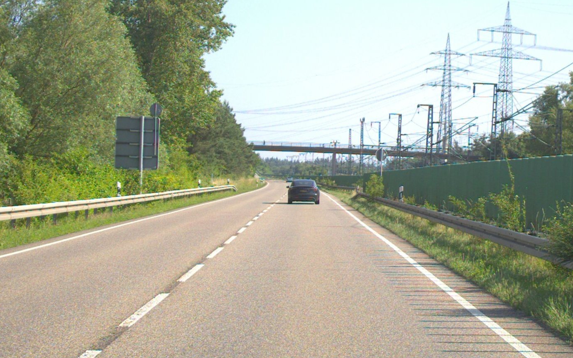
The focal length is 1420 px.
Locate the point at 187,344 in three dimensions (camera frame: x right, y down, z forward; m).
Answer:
(-0.89, 1.47, 12.73)

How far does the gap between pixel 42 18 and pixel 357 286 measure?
51394 mm

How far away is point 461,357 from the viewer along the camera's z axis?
39.9 ft

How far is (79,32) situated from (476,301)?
49714 millimetres

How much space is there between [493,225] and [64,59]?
3940 cm

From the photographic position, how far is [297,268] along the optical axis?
23.4 m

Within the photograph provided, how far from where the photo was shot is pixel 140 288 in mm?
18793

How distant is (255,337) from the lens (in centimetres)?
1333

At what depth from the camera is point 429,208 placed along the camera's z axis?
43.8 m

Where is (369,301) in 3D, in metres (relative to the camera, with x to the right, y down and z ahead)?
(1.02, 1.50, 17.43)

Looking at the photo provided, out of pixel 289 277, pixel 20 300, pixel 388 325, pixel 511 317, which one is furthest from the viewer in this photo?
pixel 289 277

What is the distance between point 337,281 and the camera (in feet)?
66.9

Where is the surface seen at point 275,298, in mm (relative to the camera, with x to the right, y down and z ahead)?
(-131, 1480, 17659)

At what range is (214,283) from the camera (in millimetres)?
19871

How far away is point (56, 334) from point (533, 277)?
8.22 m

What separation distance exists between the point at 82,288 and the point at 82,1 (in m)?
47.8

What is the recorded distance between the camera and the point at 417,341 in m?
13.2

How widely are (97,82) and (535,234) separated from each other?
42.5 metres

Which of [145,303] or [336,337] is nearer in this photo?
[336,337]

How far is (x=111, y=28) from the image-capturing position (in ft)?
215

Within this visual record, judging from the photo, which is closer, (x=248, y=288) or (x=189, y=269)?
(x=248, y=288)

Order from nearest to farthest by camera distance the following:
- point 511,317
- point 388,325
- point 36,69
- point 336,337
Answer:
point 336,337
point 388,325
point 511,317
point 36,69

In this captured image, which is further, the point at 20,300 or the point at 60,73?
the point at 60,73
